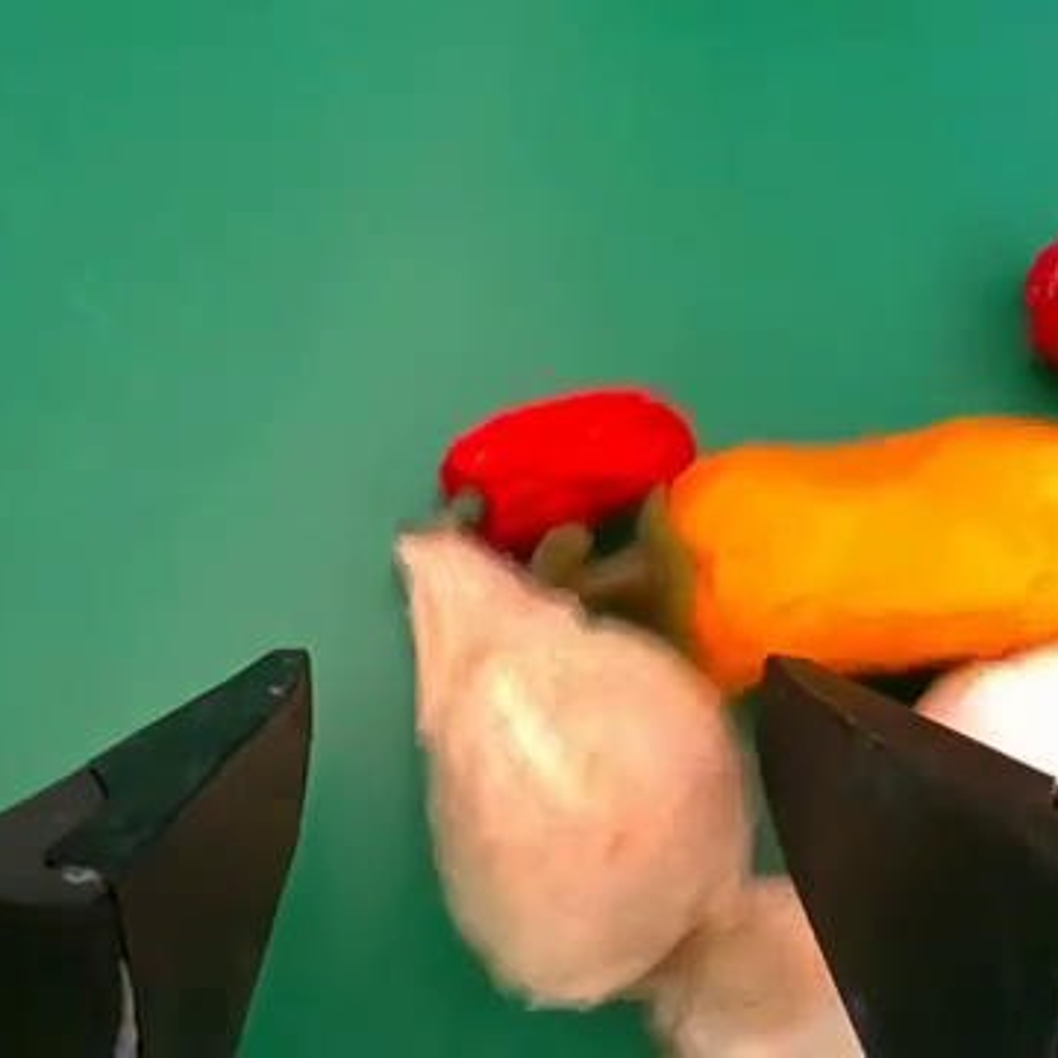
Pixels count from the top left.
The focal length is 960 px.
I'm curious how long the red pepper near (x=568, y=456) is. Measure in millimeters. I'd guess 32 millimeters.
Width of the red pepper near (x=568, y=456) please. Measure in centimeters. About 1.8 centimeters across.
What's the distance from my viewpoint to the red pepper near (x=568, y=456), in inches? Looks like 5.3 inches.
